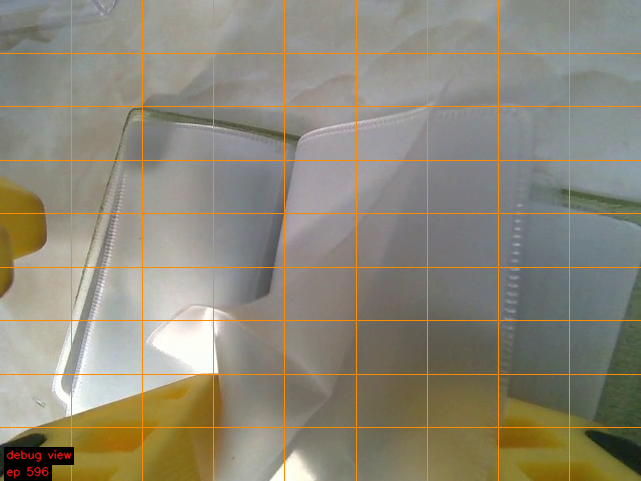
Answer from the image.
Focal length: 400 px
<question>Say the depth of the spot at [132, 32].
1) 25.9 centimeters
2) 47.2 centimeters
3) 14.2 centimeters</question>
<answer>3</answer>
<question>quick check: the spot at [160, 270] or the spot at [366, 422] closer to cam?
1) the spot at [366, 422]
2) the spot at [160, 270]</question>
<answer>1</answer>
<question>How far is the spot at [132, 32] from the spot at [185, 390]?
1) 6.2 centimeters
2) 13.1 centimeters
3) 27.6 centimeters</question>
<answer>2</answer>
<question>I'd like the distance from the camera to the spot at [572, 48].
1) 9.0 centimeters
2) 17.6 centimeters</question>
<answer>1</answer>
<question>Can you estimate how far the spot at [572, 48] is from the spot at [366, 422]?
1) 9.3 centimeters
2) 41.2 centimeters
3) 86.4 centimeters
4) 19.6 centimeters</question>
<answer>1</answer>
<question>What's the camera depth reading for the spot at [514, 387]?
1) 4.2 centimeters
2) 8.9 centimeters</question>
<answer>2</answer>
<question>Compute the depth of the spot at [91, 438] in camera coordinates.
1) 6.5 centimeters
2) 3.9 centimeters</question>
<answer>1</answer>
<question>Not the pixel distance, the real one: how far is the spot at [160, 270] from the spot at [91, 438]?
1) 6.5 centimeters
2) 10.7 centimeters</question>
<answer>1</answer>
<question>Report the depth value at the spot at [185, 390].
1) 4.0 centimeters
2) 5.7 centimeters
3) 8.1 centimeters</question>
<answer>3</answer>
